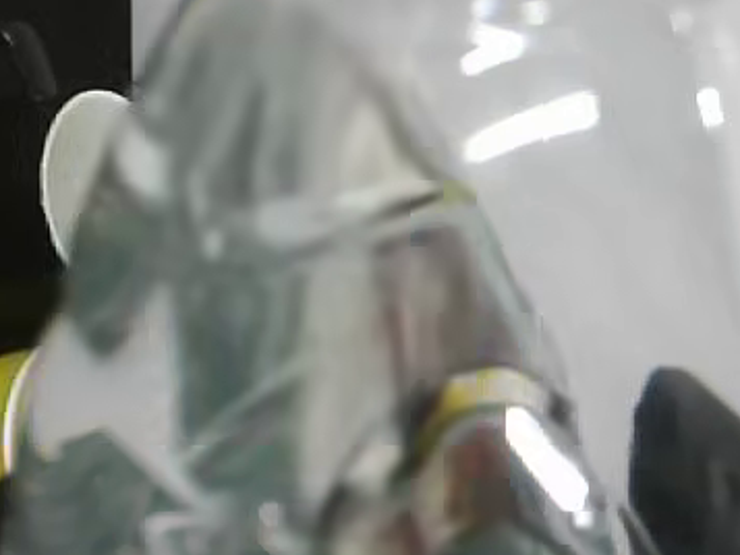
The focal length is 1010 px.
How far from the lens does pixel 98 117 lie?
362mm

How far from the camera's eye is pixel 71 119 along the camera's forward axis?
34.8 centimetres

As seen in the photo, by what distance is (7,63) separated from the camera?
0.352 metres

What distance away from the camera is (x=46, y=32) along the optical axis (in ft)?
1.505

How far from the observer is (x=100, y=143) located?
37.1 centimetres

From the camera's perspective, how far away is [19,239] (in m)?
0.340
